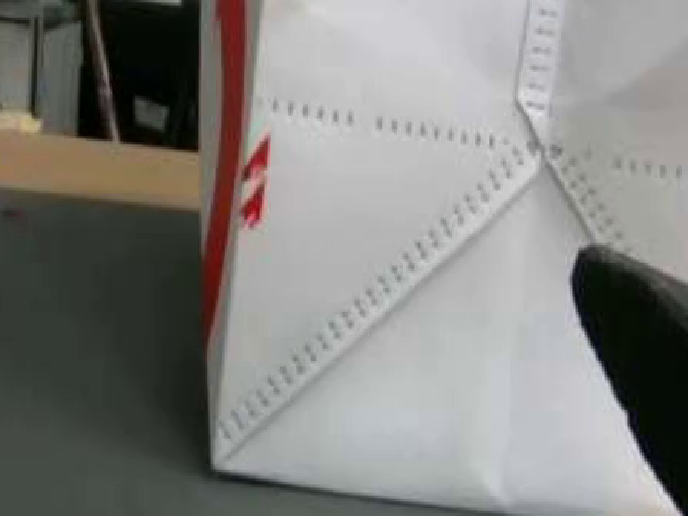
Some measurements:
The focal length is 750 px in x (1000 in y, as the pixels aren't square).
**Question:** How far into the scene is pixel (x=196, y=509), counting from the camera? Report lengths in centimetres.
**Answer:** Roughly 23.1 cm.

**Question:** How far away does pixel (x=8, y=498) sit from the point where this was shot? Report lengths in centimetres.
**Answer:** Looks like 21.4 cm.

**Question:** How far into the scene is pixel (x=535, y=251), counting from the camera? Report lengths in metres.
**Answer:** Around 0.258 m.

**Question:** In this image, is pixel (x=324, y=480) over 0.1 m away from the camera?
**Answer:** Yes

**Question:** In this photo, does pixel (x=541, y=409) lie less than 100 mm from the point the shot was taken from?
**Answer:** No

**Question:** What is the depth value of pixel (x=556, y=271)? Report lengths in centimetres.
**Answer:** The camera is 26.0 cm from pixel (x=556, y=271).

